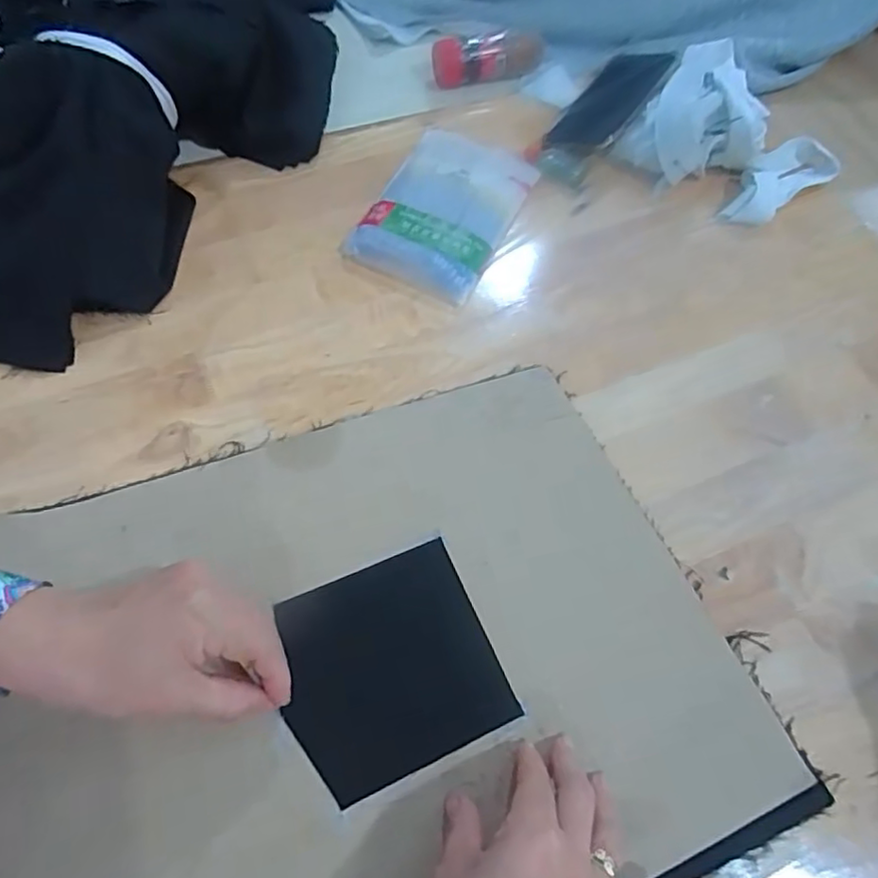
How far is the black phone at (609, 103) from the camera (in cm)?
59.0
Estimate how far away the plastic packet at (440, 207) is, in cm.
54.0
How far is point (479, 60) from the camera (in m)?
0.617
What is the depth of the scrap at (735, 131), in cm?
56.9
